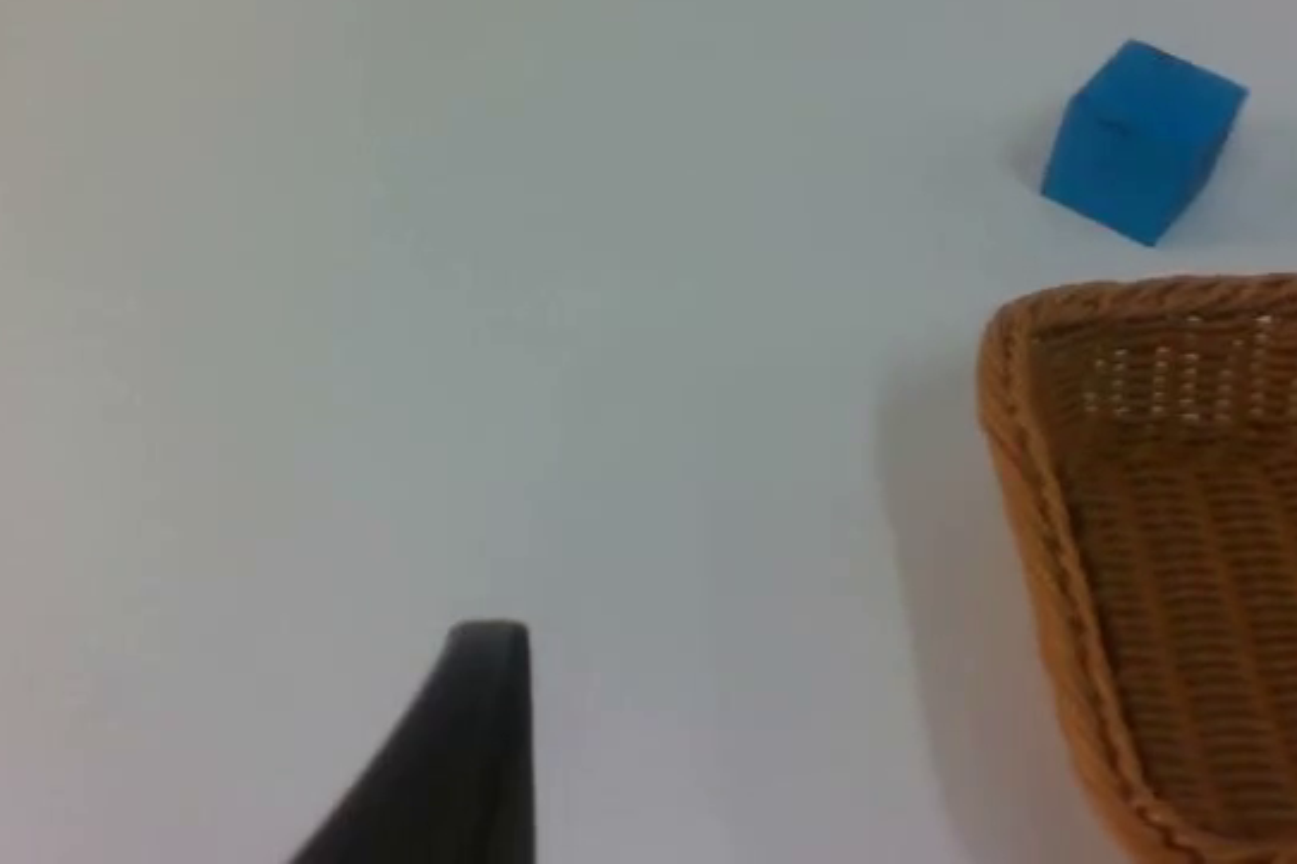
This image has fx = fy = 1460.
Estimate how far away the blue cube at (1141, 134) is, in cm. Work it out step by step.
Actual size ≈ 6.7 cm
Opposite edges: (1100, 222), (1178, 57)
Size in pixels = √((1178 − 1100)² + (222 − 57)²) = 183 px
Depth = focal length × actual size ÷ size in pixels = 1460 × 6.7 ÷ 183 = 53.5 cm
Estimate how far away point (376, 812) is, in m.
0.111
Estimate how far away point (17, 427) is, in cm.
51.3
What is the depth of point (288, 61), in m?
0.653
